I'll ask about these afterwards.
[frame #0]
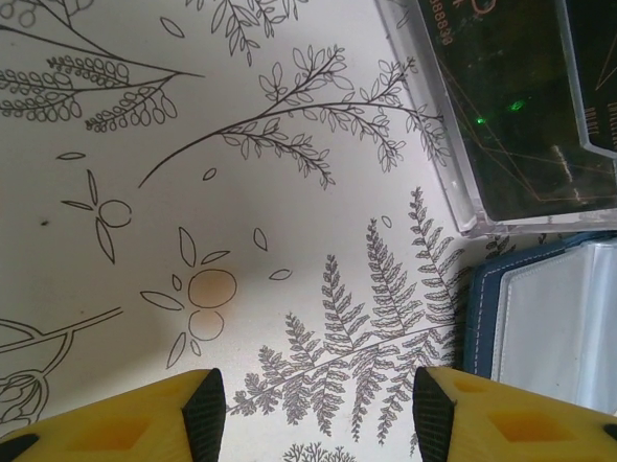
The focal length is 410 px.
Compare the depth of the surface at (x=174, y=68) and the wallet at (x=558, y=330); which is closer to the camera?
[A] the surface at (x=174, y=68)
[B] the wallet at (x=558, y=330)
[A]

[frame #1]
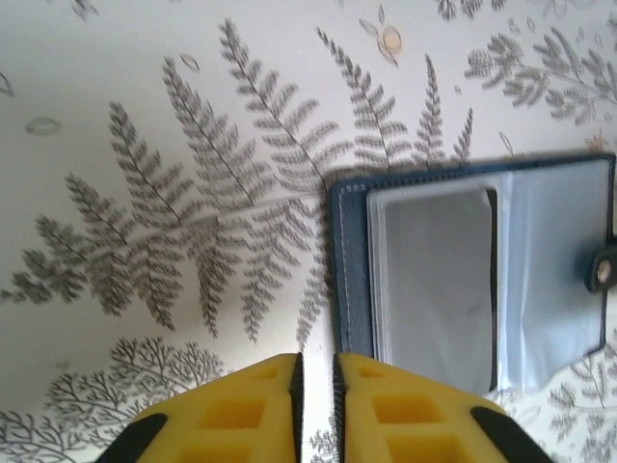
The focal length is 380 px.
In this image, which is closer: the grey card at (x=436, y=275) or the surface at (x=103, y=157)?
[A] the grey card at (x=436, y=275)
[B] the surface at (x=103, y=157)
[B]

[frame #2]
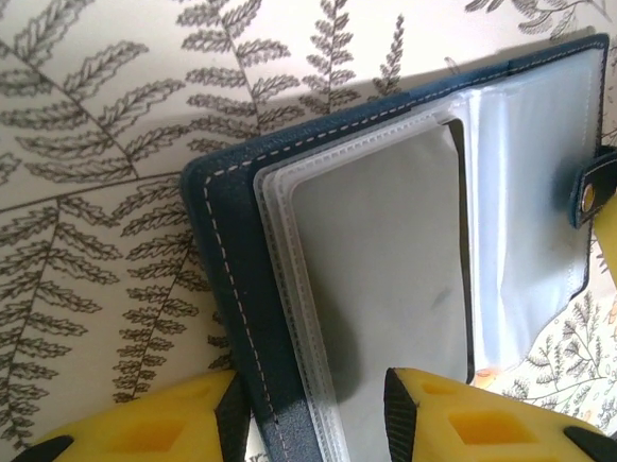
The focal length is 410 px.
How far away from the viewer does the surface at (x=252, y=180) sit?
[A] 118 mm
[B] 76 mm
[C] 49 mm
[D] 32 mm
[B]

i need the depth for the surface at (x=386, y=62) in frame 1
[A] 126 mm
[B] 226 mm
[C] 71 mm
[A]

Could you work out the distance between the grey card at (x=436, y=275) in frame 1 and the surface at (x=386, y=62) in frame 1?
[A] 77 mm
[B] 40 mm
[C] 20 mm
[A]

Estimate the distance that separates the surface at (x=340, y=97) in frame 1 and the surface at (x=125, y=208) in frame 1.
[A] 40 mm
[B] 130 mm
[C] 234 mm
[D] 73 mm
[D]

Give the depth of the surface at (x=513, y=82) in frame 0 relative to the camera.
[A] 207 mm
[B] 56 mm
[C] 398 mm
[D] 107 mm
[D]

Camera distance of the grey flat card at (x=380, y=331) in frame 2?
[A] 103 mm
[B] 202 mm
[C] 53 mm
[A]

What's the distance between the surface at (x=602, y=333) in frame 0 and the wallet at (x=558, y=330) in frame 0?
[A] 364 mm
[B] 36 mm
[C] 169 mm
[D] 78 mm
[B]

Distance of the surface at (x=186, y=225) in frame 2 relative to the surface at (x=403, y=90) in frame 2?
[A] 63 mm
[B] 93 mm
[A]

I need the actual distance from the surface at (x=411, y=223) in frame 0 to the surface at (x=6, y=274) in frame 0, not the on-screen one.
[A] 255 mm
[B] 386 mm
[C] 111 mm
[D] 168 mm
[C]

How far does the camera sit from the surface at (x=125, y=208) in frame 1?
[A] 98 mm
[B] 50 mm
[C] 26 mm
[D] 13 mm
[A]

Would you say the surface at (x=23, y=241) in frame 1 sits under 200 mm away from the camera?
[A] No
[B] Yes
[B]

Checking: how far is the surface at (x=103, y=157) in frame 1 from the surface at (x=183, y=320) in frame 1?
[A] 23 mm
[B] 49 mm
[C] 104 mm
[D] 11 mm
[B]

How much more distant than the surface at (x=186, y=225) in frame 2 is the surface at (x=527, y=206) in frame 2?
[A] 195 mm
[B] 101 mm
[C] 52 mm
[C]

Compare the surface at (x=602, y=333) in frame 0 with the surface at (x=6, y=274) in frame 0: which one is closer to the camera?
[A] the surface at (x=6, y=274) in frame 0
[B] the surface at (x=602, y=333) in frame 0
[A]

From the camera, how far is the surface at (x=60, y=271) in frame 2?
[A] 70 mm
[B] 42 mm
[A]

